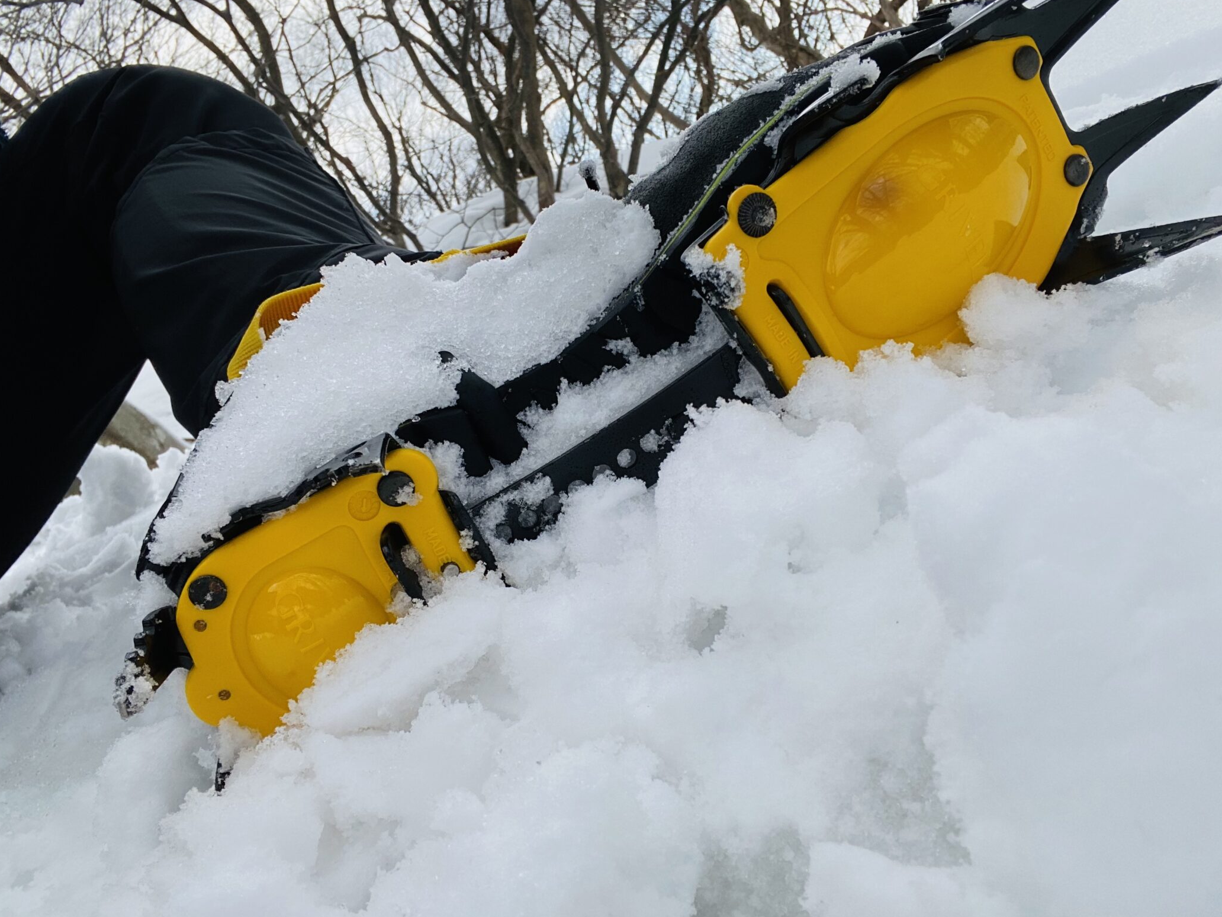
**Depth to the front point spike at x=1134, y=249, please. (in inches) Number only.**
10.0

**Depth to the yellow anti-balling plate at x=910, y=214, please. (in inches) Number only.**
9.7

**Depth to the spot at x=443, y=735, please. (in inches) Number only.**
8.3

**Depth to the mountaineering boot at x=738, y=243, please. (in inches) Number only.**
9.7

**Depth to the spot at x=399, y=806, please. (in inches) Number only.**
8.0

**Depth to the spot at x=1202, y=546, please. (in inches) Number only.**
6.7

